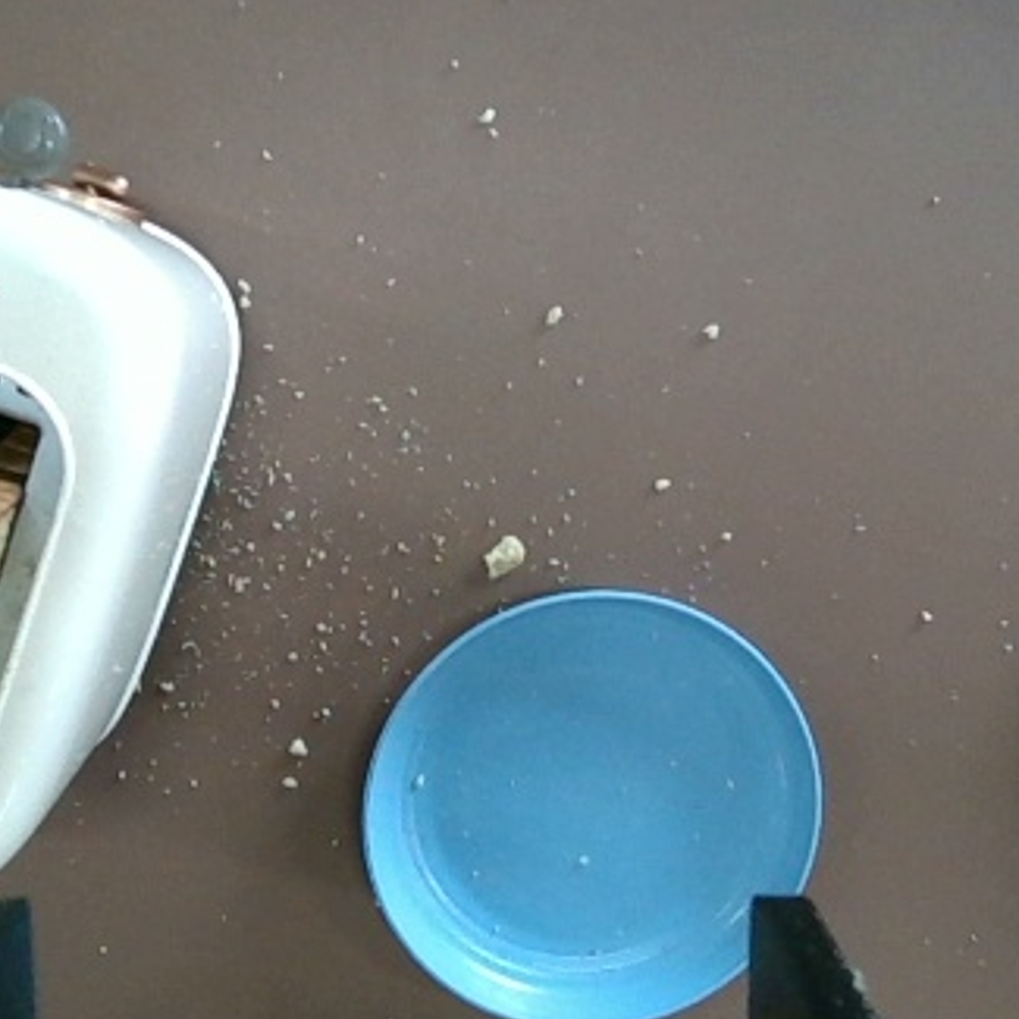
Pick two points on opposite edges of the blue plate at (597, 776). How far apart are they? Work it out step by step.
True size: about 19.6 cm
Edges: (451, 990), (727, 628)
Size in pixels = sqrt((727 - 451)^2 + (990 - 628)^2) = 455 px
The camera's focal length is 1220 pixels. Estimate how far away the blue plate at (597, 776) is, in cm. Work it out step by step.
Depth = focal length * true size / size in pixels = 1220 * 19.6 / 455 = 52.6 cm
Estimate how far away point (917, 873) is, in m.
0.559
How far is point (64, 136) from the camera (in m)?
0.351
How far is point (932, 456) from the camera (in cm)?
53.3
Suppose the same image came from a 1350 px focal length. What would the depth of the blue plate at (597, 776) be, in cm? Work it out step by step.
Depth = focal length * true size / size in pixels = 1350 * 19.6 / 455 = 58.2 cm
